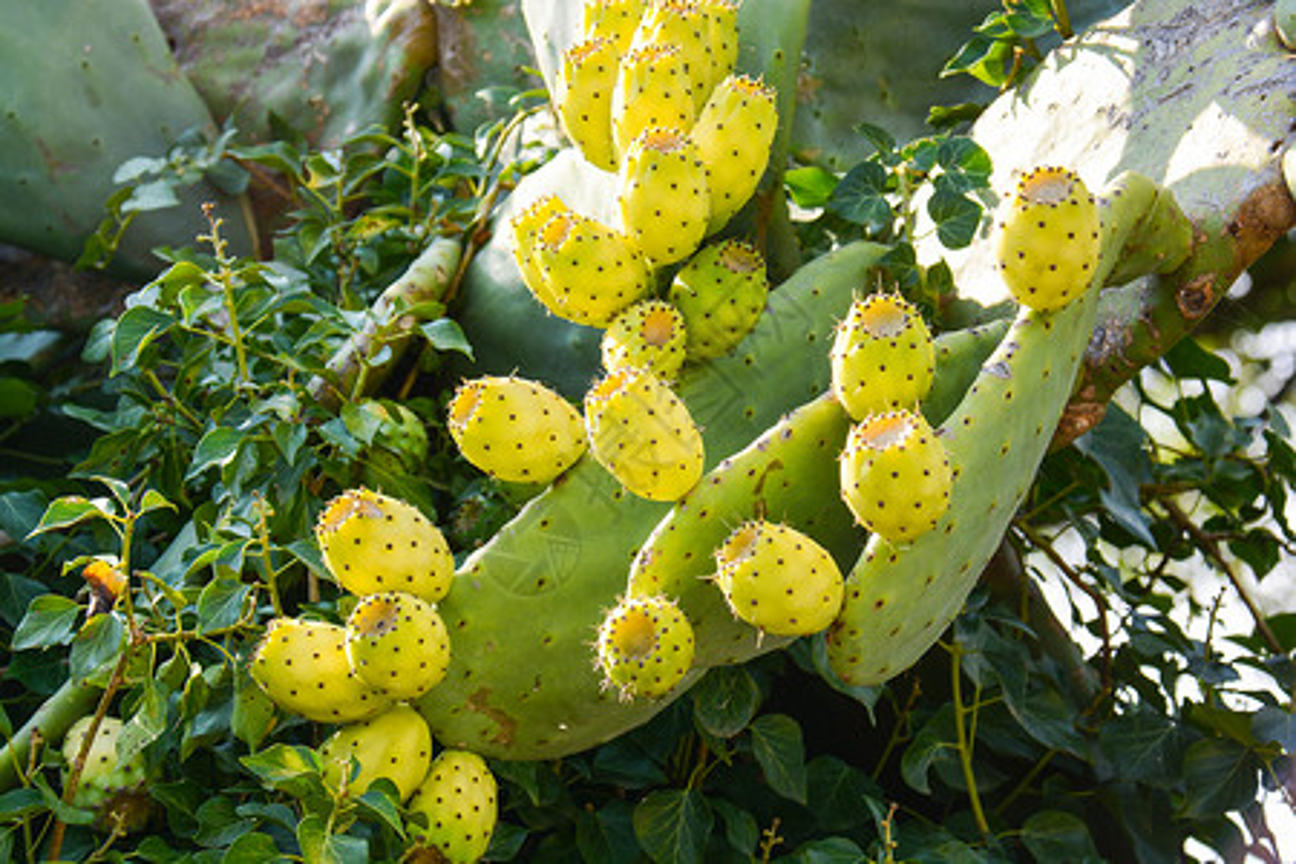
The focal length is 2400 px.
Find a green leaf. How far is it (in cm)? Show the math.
Pixel: (73, 514)
Endpoints: (30, 534), (108, 502)
Size in pixels = √((108 - 30)² + (534 - 502)²) = 84 px
Physical size ≈ 3.8 cm
Distance from the camera = focal length · physical size / size in pixels = 2400 · 3.8 / 84 = 108.6 cm
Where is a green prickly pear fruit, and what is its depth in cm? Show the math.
Pixel: (735, 142)
Endpoints: (718, 228), (744, 76)
Size in pixels = √((744 - 718)² + (228 - 76)²) = 154 px
Physical size ≈ 7.2 cm
Distance from the camera = focal length · physical size / size in pixels = 2400 · 7.2 / 154 = 112.2 cm
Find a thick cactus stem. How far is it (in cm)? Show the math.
Pixel: (983, 473)
Endpoints: (856, 681), (1144, 180)
Size in pixels = √((1144 - 856)² + (681 - 180)²) = 578 px
Physical size ≈ 24.7 cm
Distance from the camera = focal length · physical size / size in pixels = 2400 · 24.7 / 578 = 102.6 cm
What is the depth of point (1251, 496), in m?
1.483
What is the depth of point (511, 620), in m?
1.057
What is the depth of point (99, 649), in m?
1.074
